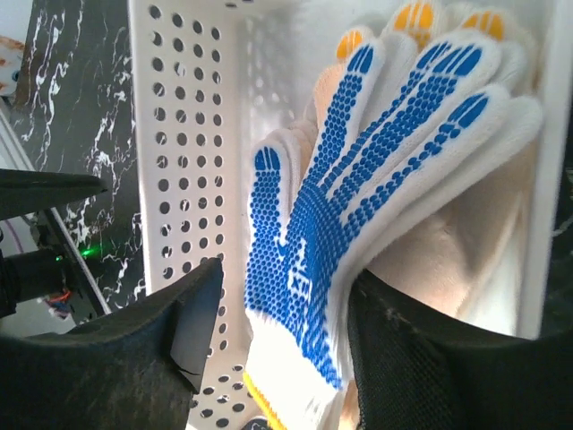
Query: Is the gripper going to be short of the basket at (226,71) even after moving 3.4 inches in the direction it points?
[A] No [B] Yes
Result: B
Query: Does the basket at (226,71) lie on the left-hand or right-hand side of the gripper?
[A] right [B] left
Result: B
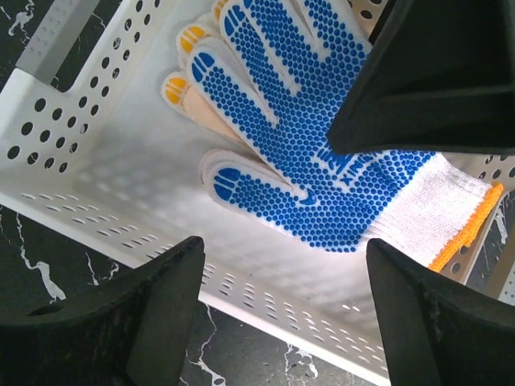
Query: Is the gripper going to be short of the basket at (108,178) even after moving 9 inches in the direction it points?
[A] Yes [B] No
Result: B
Query: Does the basket at (108,178) lie on the left-hand or right-hand side of the gripper?
[A] right [B] left
Result: B
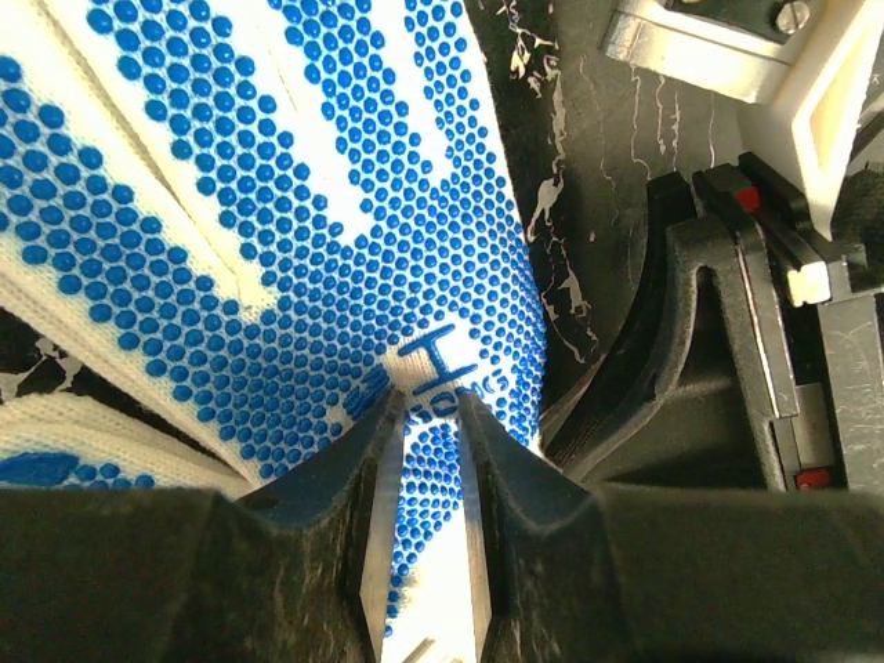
Query: Does the blue-dotted glove at (258,220) lie on the left-hand or right-hand side of the gripper?
[A] right [B] left
Result: B
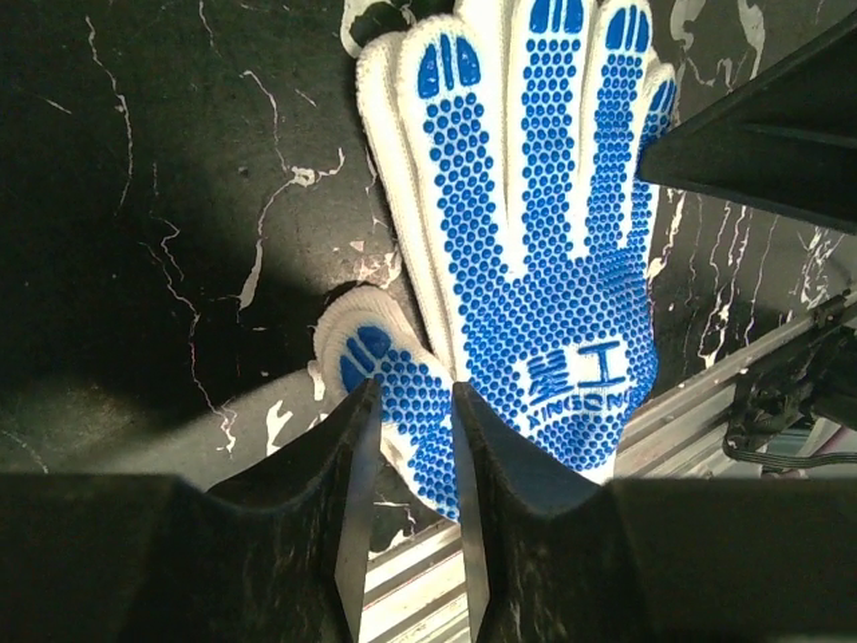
Query: Does the blue-dotted glove at (510,113) lie on the left-hand or right-hand side of the gripper?
[A] right [B] left
Result: A
